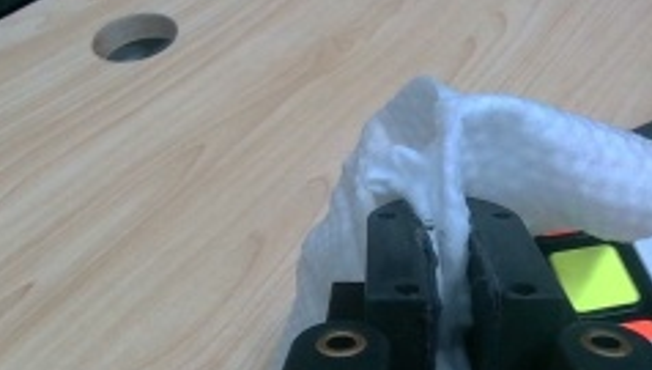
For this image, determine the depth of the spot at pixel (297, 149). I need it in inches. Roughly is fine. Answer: Around 12 in.
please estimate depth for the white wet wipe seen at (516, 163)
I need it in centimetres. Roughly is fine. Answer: 11 cm from the camera.
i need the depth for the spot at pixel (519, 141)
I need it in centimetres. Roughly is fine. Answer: I'd say 10 cm.
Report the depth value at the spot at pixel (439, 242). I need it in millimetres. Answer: It's about 95 mm away.
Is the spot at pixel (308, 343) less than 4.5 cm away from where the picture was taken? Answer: no
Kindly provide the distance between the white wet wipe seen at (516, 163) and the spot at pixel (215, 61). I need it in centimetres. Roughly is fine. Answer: Best guess: 27 cm.
